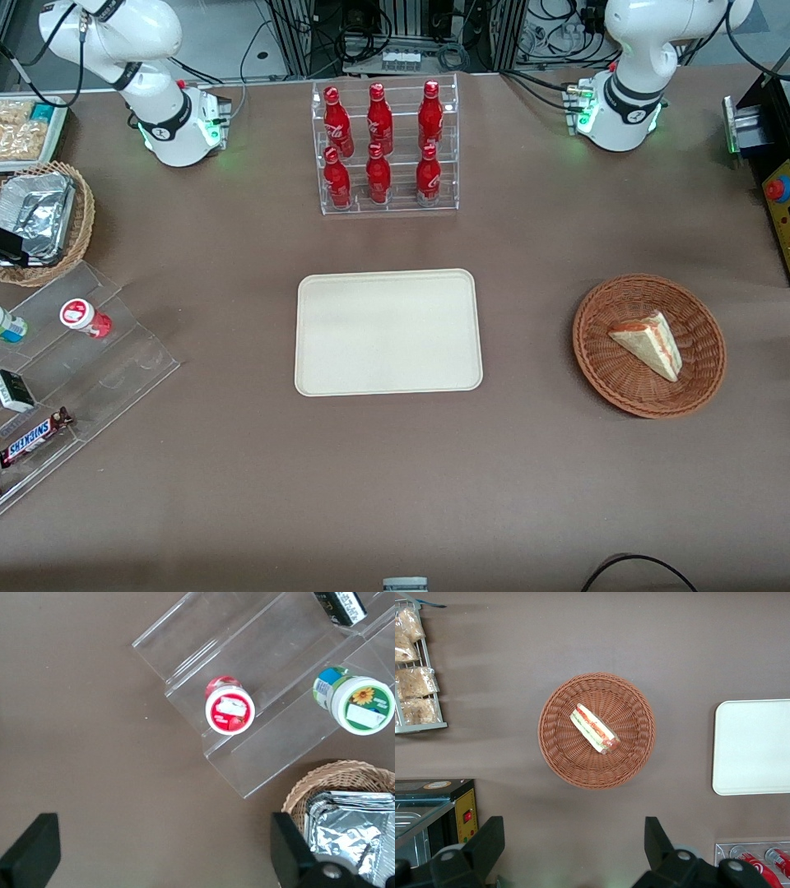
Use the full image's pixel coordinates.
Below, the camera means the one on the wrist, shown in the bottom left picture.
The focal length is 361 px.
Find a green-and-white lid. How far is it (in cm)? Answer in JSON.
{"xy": [363, 705], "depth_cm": 33.6}
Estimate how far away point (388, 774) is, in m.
0.55
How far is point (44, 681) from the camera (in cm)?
57.0
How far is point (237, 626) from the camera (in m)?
0.55
